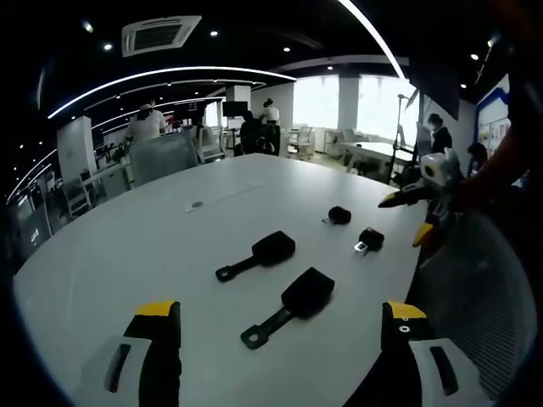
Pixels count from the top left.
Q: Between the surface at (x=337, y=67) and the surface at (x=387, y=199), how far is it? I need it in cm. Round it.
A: ~503 centimetres
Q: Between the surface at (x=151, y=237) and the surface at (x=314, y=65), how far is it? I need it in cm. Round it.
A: ~537 centimetres
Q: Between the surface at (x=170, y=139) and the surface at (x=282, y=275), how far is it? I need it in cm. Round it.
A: ~113 centimetres
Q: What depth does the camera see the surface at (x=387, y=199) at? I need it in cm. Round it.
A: ~32 centimetres
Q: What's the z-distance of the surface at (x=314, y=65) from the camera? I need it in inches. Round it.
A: ~139 inches
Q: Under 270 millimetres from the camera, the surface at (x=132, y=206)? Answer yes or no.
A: no
